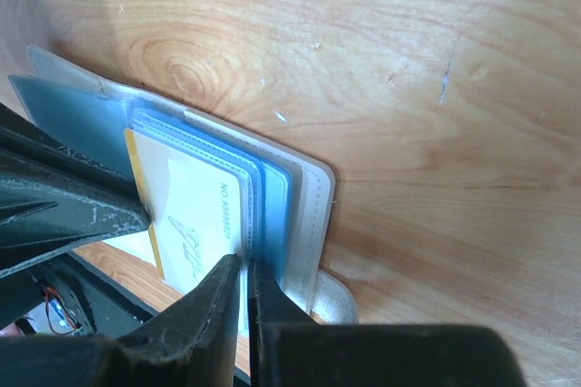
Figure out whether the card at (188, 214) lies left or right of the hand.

left

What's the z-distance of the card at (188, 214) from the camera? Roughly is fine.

15 cm

